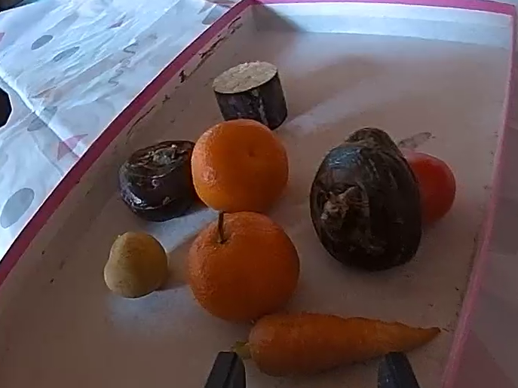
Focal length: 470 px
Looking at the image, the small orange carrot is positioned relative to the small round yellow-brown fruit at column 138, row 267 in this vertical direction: down.
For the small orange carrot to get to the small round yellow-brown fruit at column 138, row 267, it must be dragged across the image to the left.
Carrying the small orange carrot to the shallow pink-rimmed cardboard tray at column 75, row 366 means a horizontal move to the left in the frame.
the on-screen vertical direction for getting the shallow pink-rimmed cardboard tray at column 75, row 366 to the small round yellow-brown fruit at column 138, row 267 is up
